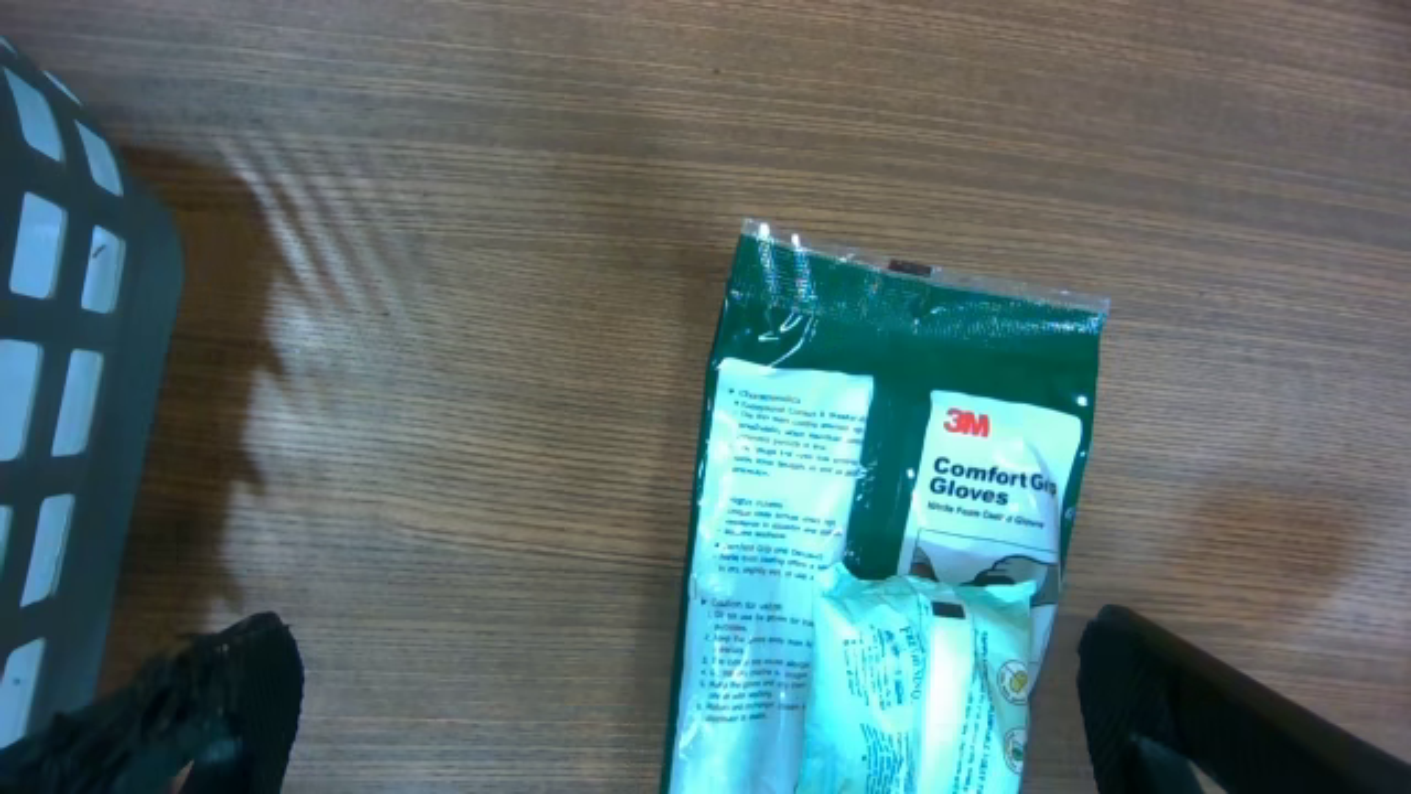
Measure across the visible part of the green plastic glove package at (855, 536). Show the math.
Real span ≈ 12.8 cm
Endpoints: (694, 503), (1061, 578)
Apparent span = √((1061 − 694)² + (578 − 503)²) = 375 px
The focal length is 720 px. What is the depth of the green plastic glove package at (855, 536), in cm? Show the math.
Distance = focal length × real span ÷ apparent span = 720 × 12.8 ÷ 375 = 24.6 cm
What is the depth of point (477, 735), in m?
0.233
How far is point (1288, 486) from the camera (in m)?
0.271
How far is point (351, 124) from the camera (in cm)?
23.7
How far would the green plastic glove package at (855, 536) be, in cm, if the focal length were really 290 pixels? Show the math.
Distance = focal length × real span ÷ apparent span = 290 × 12.8 ÷ 375 = 9.9 cm
